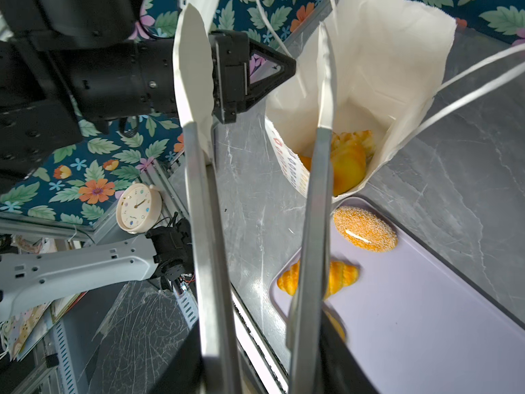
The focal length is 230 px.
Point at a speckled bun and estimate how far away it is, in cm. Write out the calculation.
Position in the image: (354, 220)
Opposite edges: (354, 244), (374, 215)
Apparent size = √((374 - 354)² + (244 - 215)²) = 35 px
True size ≈ 5.9 cm
Distance from the camera = focal length × true size / apparent size = 230 × 5.9 / 35 = 38.8 cm
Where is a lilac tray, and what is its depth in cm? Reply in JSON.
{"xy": [434, 342], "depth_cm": 36.7}
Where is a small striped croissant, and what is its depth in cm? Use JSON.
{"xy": [342, 275], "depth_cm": 41.2}
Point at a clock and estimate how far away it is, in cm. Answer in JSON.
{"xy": [140, 202], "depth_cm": 62.4}
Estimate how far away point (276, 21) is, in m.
0.657
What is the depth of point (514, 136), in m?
0.406
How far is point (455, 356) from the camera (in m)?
0.353
